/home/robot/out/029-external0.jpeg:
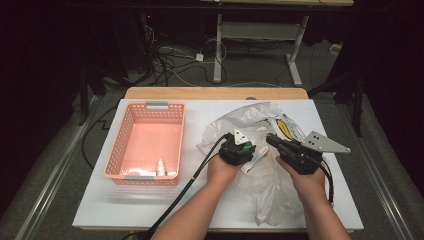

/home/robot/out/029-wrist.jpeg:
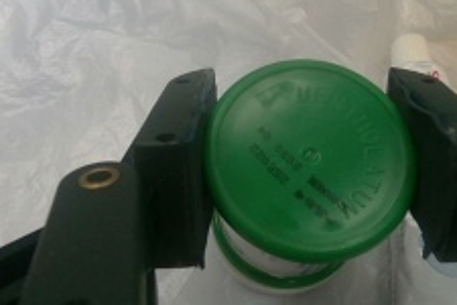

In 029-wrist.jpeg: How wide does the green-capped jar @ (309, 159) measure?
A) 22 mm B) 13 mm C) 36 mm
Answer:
C
